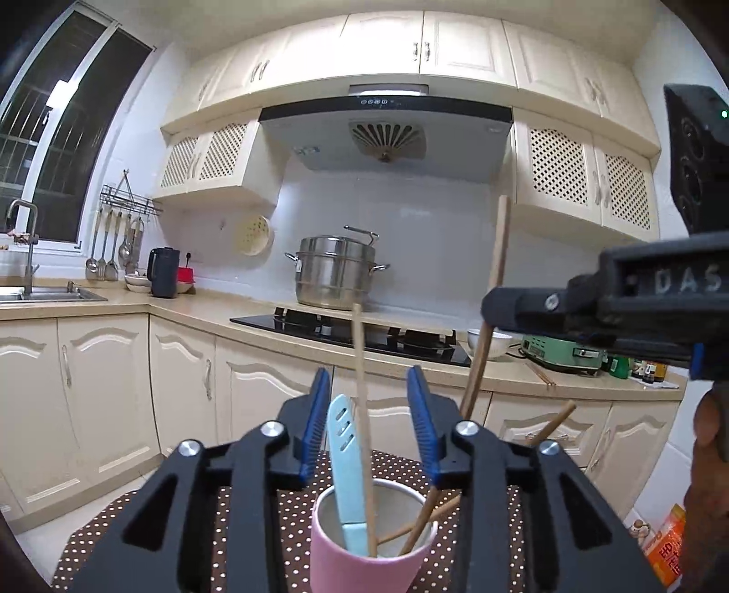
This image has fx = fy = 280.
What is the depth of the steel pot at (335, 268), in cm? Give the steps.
True size ≈ 28.6 cm
Edges: (295, 283), (374, 260)
Size in pixels = √((374 − 295)² + (283 − 260)²) = 82 px
Depth = focal length × true size / size in pixels = 280 × 28.6 / 82 = 97.7 cm
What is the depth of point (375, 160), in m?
1.159
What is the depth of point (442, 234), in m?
1.189
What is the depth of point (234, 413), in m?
0.779
